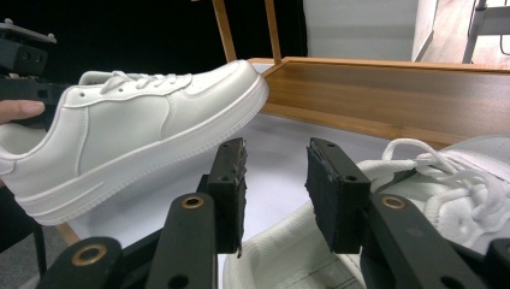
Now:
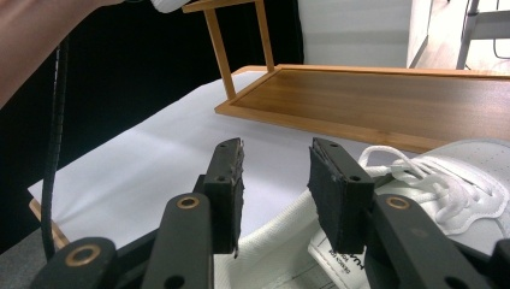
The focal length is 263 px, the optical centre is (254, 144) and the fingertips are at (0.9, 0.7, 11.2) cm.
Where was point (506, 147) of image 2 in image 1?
out of view
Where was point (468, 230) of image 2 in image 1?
[503, 228]
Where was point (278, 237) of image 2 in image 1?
[298, 232]
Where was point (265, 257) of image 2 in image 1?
[283, 252]
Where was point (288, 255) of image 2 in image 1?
[305, 251]
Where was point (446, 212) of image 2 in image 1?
[484, 209]
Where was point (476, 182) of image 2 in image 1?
[507, 178]
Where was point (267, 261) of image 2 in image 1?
[285, 257]
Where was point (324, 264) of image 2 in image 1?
[346, 259]
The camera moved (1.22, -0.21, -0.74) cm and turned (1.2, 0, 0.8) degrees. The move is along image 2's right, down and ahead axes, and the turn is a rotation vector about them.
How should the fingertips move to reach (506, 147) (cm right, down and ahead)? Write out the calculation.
Same point in image 1: out of view, so can't triangulate
Depth by eye ≈ 20.4 cm
Right of the camera ≈ 19.8 cm
Down from the camera ≈ 0.3 cm
From the fingertips = (right, down, depth) - fingertips = (19.8, 0.3, 20.4) - (0.9, 0.7, 11.2) = (18.9, -0.4, 9.2) cm
Between the fingers? no
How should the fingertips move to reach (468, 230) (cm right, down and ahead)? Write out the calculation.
Same point in image 1: (503, 228)
Lens distortion: small
With the camera's turn undone = (503, 228) rotated by (-1.2, 0, -0.8) degrees = (506, 231)
Shift in x = 506 - 468 = 38 px
Pixels from centre = 506 - 254 = 252 px
Depth = (focal length × move right - pixels from centre × move ahead) / shift = (263 × 1.22 - 252 × (-0.74)) / 38 = (320.86 - (-186.48)) / 38 = 507.34 / 38 = 13.4 cm
Right of the camera ≈ 11.1 cm
Down from the camera ≈ 4.4 cm
From the fingertips = (right, down, depth) - fingertips = (11.1, 4.4, 13.4) - (0.9, 0.7, 11.2) = (10.2, 3.7, 2.2) cm
Between the fingers? no
